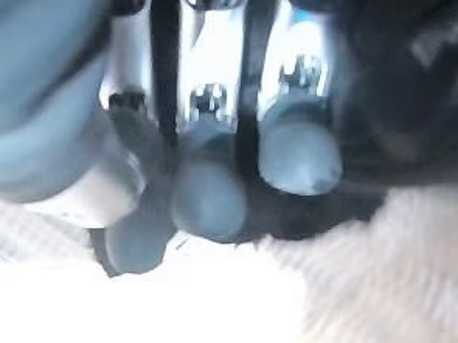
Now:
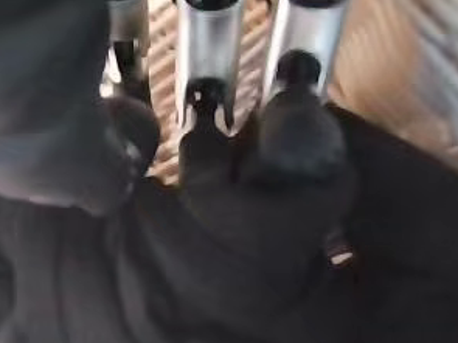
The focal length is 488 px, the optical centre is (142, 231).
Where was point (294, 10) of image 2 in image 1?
on the gripper
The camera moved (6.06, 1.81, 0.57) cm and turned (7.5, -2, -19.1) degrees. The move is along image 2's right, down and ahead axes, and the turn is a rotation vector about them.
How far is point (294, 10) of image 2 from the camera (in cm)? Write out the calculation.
Match in image 1: it moves with the camera, so can't triangulate
Depth by eye ≈ 10.5 cm
